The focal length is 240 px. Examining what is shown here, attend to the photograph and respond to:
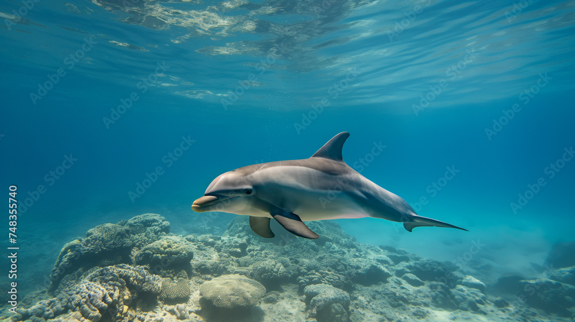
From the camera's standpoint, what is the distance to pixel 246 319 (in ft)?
17.5

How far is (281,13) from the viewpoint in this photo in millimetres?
11977

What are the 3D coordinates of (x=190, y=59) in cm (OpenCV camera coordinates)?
(-726, -756, 1758)

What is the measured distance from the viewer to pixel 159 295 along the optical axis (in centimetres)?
532

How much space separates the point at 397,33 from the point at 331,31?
3872 mm

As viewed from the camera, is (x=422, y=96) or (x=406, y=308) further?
(x=422, y=96)

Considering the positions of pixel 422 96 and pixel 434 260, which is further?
pixel 422 96

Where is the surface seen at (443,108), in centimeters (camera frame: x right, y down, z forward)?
(2382, -797, 3612)

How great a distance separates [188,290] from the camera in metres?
5.72

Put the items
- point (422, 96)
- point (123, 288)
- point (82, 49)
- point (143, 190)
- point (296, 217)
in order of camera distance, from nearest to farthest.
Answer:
point (296, 217)
point (123, 288)
point (82, 49)
point (422, 96)
point (143, 190)

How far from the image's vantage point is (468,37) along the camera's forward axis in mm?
14109

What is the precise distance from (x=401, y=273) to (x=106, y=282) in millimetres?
11196

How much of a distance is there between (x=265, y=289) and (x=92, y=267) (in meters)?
4.84

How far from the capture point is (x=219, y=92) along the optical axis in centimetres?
2614

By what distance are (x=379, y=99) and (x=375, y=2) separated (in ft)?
62.2

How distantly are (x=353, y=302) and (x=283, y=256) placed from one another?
2.86m

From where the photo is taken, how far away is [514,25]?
12.7 meters

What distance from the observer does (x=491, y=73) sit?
2030 cm

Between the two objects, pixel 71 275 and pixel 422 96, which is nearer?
pixel 71 275

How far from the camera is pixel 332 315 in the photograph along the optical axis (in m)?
5.83

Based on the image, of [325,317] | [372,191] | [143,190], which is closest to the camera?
[372,191]

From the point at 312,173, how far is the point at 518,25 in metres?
17.6

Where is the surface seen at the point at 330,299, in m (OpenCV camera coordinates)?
(1.11, 3.54, 6.01)
